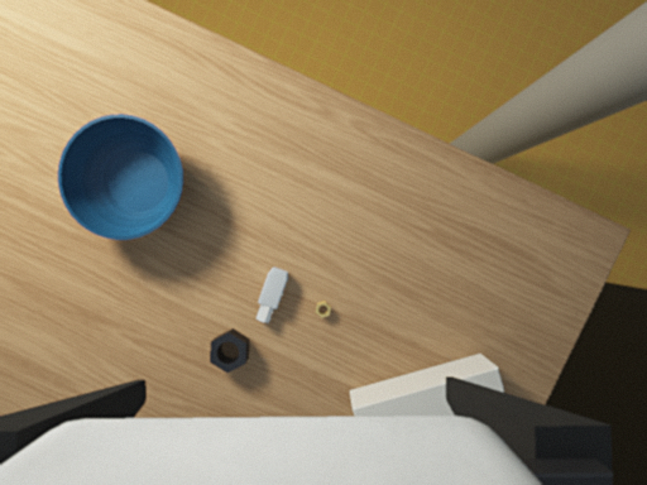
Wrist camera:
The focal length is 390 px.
The plug @ (272, 293) lies at roughly 353 mm from the camera.
The estimated depth of point (403, 104) from the camera is 1076 mm.
From the camera's viewpoint, the closer of point (565, 48) and the block @ (422, 389) is the block @ (422, 389).
Of point (638, 150) and point (301, 155), the lower depth value goes to point (301, 155).
The image puts the bowl @ (120, 177) at a depth of 360 mm.
